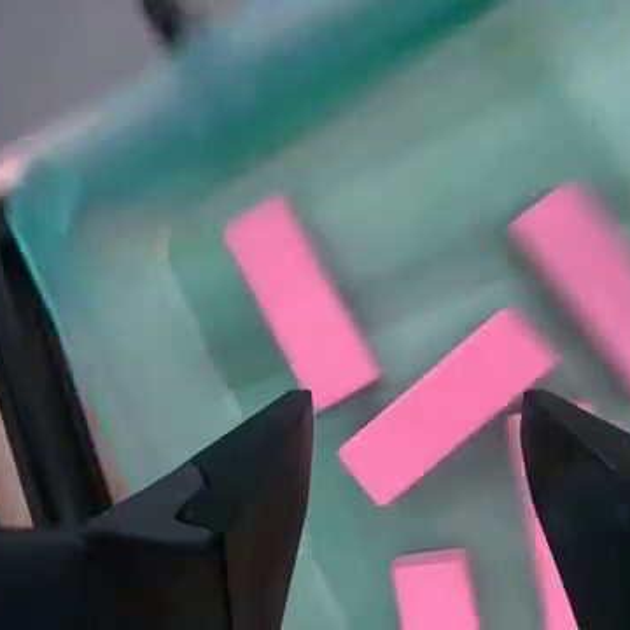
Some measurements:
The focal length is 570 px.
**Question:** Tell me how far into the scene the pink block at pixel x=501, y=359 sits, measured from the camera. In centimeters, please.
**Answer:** Close to 18.7 centimeters.

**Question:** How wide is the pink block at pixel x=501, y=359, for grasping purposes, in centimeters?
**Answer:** Approximately 2.5 centimeters.

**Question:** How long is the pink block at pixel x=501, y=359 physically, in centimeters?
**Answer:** Approximately 7.9 centimeters.

